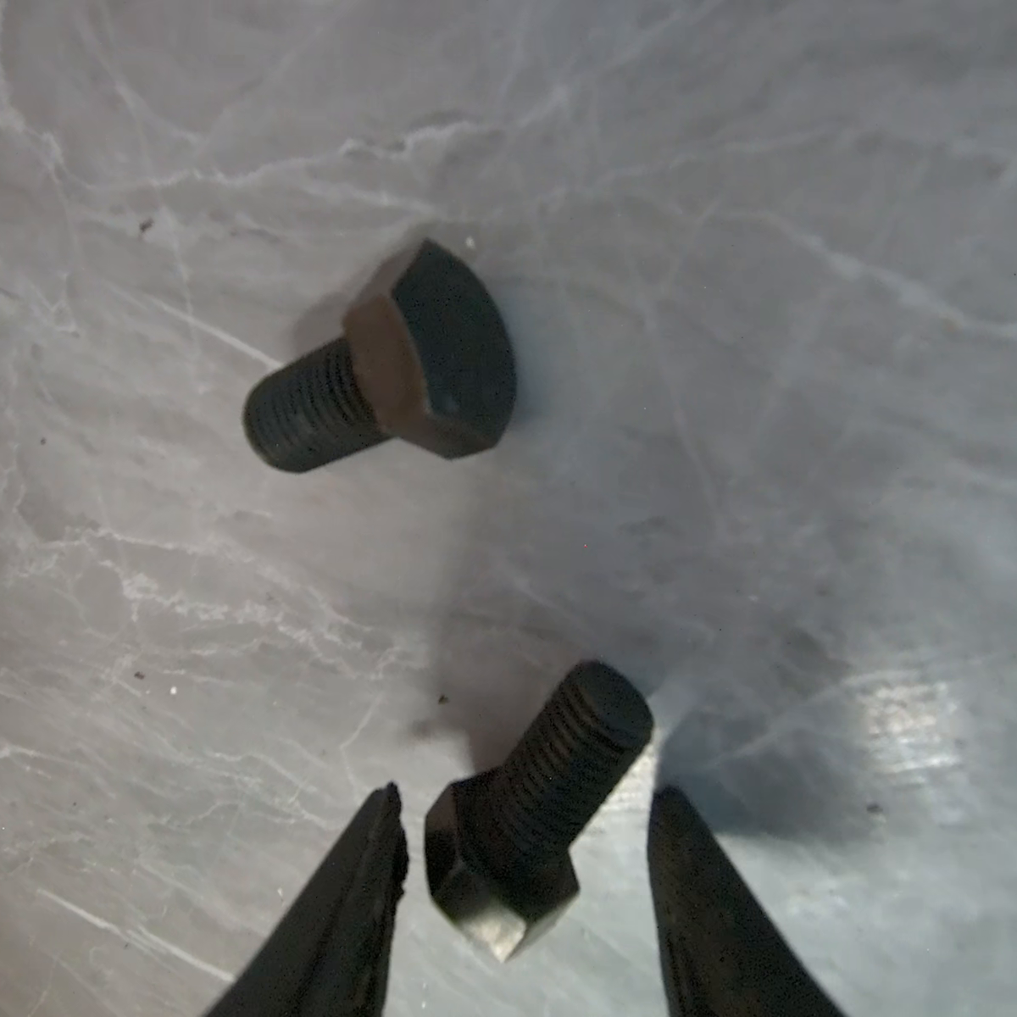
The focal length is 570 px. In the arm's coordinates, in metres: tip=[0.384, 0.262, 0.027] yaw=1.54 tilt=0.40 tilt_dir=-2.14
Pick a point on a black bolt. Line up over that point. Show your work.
Black bolt: at (557, 774)
Where the gripper would land: (519, 820)
Gap right in the picture ~ 0.008 m
Gap up in the picture ~ 0.013 m
Picture right, in the arm's axes = (cos(yaw), sin(yaw)) = (cos(1.54), sin(1.54)) = (0.031, 1.000)
Picture up, in the arm's axes = (-sin(yaw), cos(yaw)) = (-1.000, 0.031)
Move = gap right * picture right + gap up * picture up = 0.008 * (0.031, 1.000) + 0.013 * (-1.000, 0.031) = (-0.013, 0.008) m
Target = tip + move = (0.384, 0.262) + (-0.013, 0.008) = (0.371, 0.270) m
Distance to move = sqrt((-0.013)**2 + 0.008**2) = 0.015 m
Lined up already (within 0.02 m)? 0.015 < 0.02, so yes
